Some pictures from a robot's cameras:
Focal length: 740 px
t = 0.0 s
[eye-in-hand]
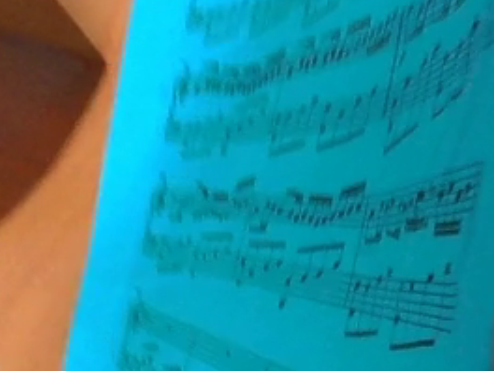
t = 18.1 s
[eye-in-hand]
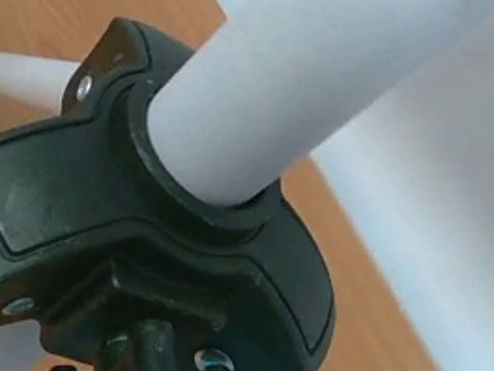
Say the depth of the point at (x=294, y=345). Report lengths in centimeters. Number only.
10.1
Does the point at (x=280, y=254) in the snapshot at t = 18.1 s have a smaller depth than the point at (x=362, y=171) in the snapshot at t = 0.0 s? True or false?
True
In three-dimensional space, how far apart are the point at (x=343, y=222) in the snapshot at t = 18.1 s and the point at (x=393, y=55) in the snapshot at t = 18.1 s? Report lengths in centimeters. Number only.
50.0
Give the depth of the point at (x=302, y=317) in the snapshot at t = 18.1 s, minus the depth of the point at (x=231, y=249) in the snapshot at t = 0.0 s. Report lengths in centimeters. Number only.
-11.6
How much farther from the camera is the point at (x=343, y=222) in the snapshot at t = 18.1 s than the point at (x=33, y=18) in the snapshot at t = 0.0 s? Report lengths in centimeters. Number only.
31.2
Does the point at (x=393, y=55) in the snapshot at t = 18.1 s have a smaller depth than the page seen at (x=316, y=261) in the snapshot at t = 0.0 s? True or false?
True
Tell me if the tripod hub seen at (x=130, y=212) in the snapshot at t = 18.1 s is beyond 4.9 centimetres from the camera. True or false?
True
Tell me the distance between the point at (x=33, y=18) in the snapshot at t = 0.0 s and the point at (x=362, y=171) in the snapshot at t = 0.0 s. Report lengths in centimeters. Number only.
14.8
